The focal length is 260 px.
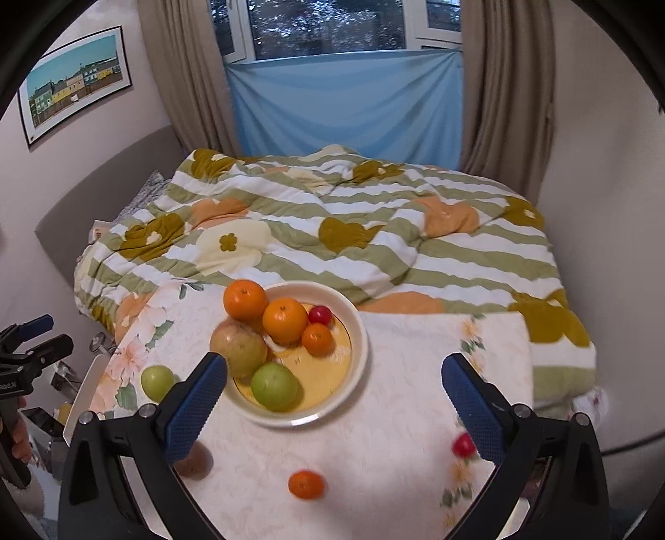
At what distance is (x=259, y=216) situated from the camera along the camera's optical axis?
0.90 meters

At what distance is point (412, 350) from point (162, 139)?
177.4 cm

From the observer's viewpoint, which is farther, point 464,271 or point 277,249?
point 277,249

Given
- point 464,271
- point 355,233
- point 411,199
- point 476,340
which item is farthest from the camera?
point 411,199

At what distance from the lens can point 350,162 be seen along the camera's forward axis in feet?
3.49

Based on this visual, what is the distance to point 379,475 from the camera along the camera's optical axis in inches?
8.38

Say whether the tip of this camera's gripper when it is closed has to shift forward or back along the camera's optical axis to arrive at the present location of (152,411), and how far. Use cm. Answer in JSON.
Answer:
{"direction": "back", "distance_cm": 6.8}

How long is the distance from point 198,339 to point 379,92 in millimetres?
1367

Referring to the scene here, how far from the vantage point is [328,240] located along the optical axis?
0.72m

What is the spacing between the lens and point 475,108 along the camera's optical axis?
0.84 metres

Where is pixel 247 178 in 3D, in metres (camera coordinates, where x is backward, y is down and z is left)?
(-0.868, -0.396, 0.323)

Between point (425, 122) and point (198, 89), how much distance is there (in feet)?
4.23

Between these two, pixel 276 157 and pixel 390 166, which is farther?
pixel 276 157

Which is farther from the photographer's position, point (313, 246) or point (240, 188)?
point (240, 188)

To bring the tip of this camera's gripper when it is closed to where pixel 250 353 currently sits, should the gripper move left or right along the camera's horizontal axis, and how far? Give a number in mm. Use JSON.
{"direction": "left", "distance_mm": 93}

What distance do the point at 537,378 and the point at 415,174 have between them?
35.41 inches

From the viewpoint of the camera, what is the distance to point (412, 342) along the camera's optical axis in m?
0.32

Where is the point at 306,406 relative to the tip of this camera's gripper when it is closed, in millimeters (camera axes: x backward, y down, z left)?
(-142, 106, 33)

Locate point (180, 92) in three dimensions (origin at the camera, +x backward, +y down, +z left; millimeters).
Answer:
(-1011, -1172, 936)

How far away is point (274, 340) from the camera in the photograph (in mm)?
336

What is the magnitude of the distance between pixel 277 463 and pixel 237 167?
105.2 cm

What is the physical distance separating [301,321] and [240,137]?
1.54 m

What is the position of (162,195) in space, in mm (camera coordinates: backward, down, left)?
(-960, -420, 811)

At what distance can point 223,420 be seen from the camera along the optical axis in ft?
0.88

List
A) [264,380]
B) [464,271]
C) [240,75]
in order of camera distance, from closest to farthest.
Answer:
[264,380], [464,271], [240,75]

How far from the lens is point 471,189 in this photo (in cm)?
89.6

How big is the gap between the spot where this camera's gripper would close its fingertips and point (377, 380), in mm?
188
